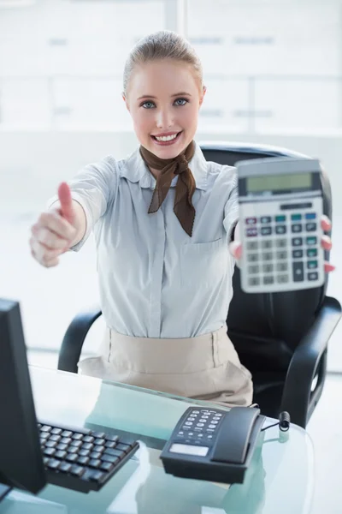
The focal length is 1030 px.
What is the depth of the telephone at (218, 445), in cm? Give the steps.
Edge pixels: (165, 445), (255, 445)
Actual size parallel to the image plane ≈ 14.1 cm
Size in the image = 255 − 165 = 90 px
Distance from the camera = focal length × actual size / size in the image = 1030 × 14.1 / 90 = 161.4 cm
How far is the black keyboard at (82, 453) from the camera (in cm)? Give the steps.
Edge pixels: (38, 431), (139, 447)
Actual size parallel to the image plane ≈ 15.8 cm
Size in the image = √((139 − 38)² + (447 − 431)²) = 102 px
Distance from the camera = focal length × actual size / size in the image = 1030 × 15.8 / 102 = 159.5 cm
